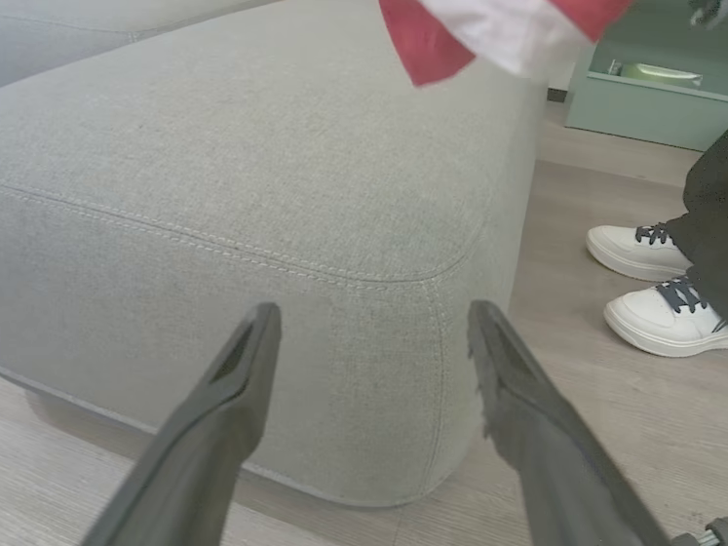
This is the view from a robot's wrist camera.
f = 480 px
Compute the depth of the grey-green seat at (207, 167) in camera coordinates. 35.7 centimeters
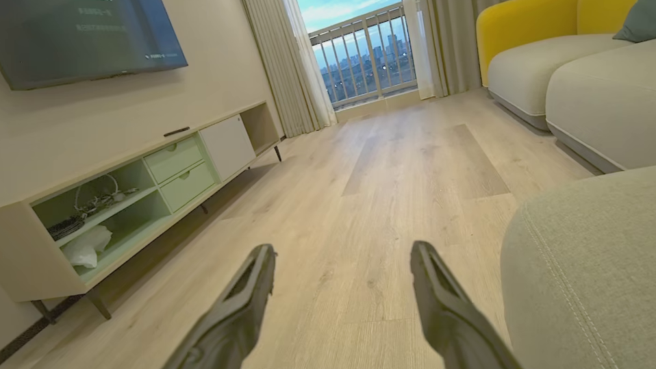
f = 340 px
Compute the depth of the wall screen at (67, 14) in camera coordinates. 159.9 centimeters
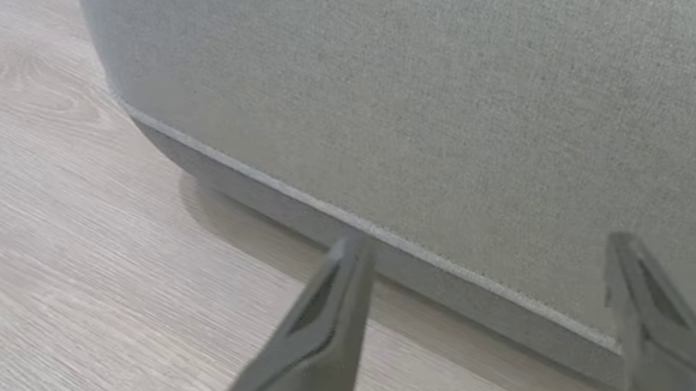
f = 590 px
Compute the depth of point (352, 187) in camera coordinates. 39.5 centimeters
